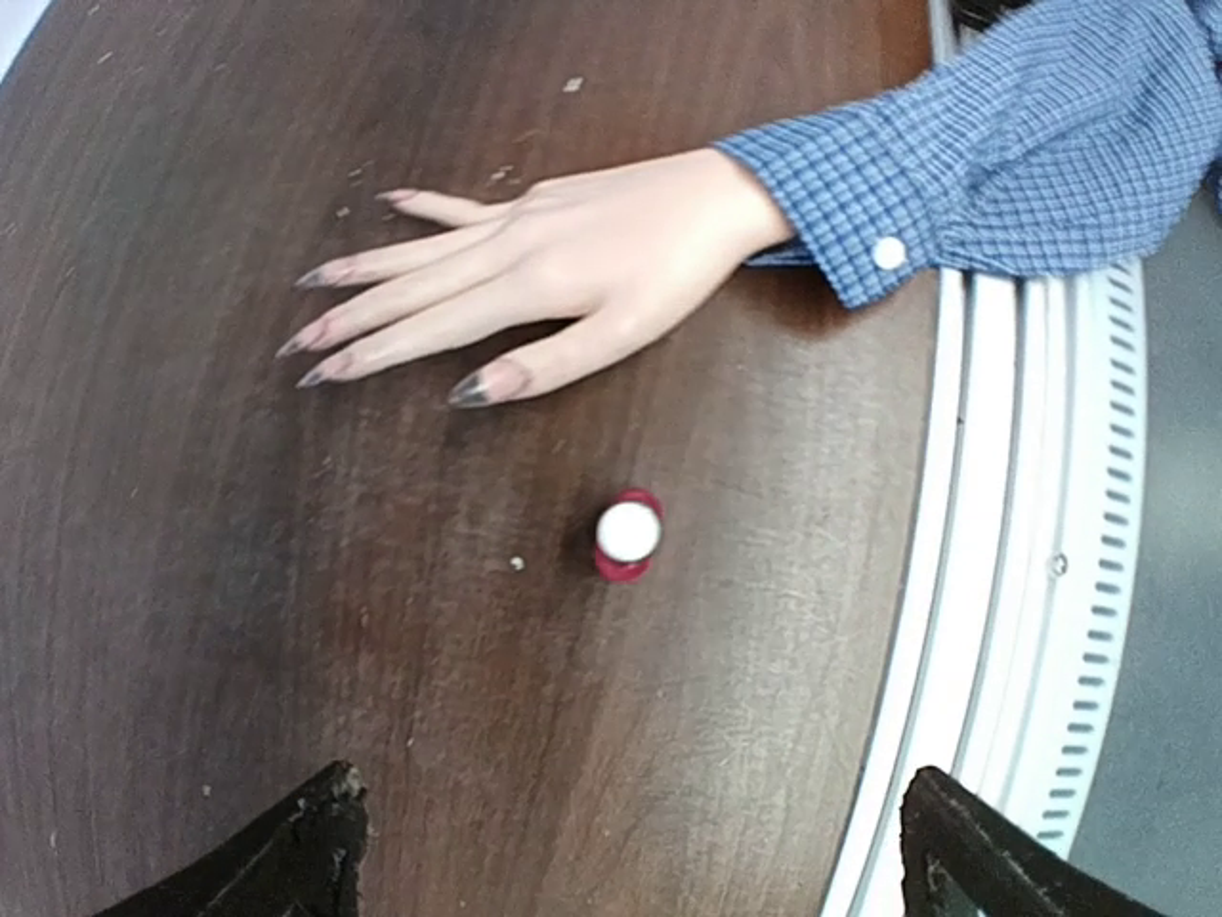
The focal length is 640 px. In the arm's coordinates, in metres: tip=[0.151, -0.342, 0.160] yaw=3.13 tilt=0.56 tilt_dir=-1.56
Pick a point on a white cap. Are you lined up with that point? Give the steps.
White cap: pixel (631, 526)
Where the gripper would land: (640, 667)
Gap right in the picture ≈ -0.003 m
Gap up in the picture ≈ 0.053 m
Picture right, in the arm's axes = (cos(yaw), sin(yaw)) = (cos(3.13), sin(3.13)) = (-1.000, 0.012)
Picture up, in the arm's axes = (-sin(yaw), cos(yaw)) = (-0.012, -1.000)
Move = gap right × picture right + gap up × picture up = -0.003 × (-1.000, 0.012) + 0.053 × (-0.012, -1.000) = (0.002, -0.053) m
New position = tip + move = (0.151, -0.342) + (0.002, -0.053) = (0.153, -0.395) m
Length of the move = √(0.002² + (-0.053)²) = 0.053 m
Lined up (within 0.02 m)? 0.053 ≥ 0.02, so no
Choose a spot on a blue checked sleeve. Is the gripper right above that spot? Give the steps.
Blue checked sleeve: pixel (1051, 151)
Where the gripper would land: (640, 667)
Gap right in the picture ≈ 0.202 m
Gap up in the picture ≈ 0.232 m
Picture right, in the arm's axes = (cos(yaw), sin(yaw)) = (cos(3.13), sin(3.13)) = (-1.000, 0.012)
Picture up, in the arm's axes = (-sin(yaw), cos(yaw)) = (-0.012, -1.000)
Move = gap right × picture right + gap up × picture up = 0.202 × (-1.000, 0.012) + 0.232 × (-0.012, -1.000) = (-0.205, -0.230) m
New position = tip + move = (0.151, -0.342) + (-0.205, -0.230) = (-0.054, -0.572) m
Length of the move = √((-0.205)² + (-0.230)²) = 0.308 m
Lined up (within 0.02 m)? 0.308 ≥ 0.02, so no
